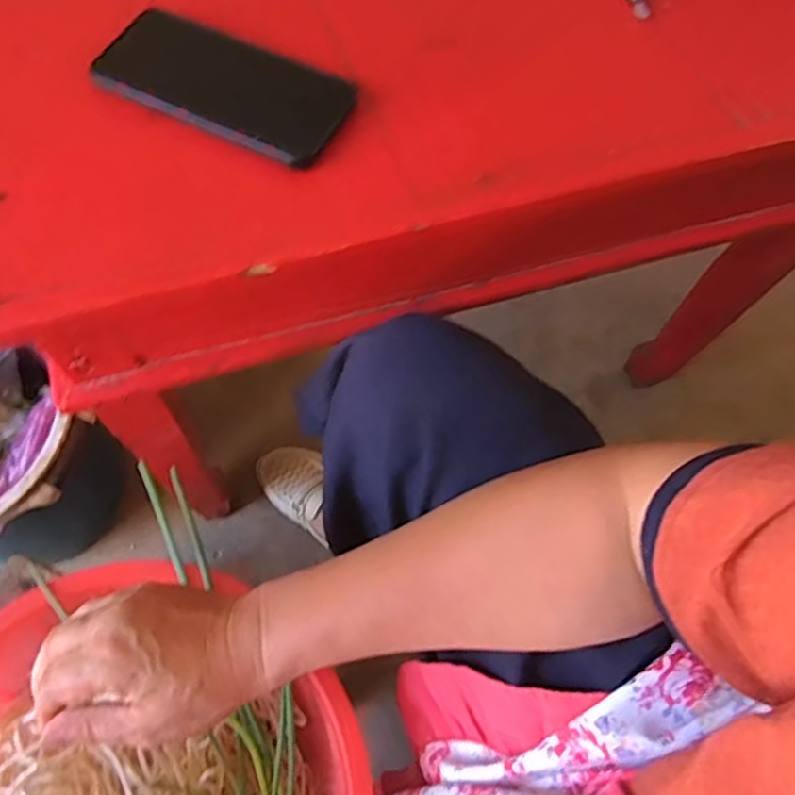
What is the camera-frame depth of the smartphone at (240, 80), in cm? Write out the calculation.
Opposite edges: (111, 43), (339, 130)
Real size across the view: about 15.7 cm
Size in the image = sqrt((339 - 111)^2 + (130 - 43)^2) = 244 px
Focal length: about 670 px
Depth = focal length * real size / size in the image = 670 * 15.7 / 244 = 43.1 cm
